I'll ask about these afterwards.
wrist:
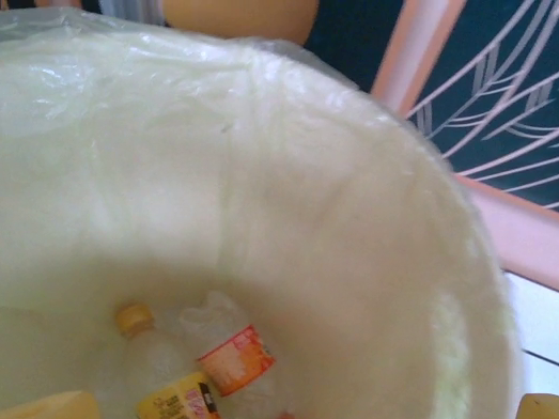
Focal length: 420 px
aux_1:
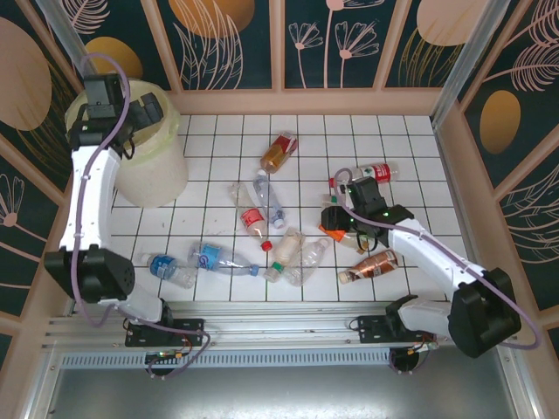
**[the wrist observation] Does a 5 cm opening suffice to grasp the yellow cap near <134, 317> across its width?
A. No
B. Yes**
B

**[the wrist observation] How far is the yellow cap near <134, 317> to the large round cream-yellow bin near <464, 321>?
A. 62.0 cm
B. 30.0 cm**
B

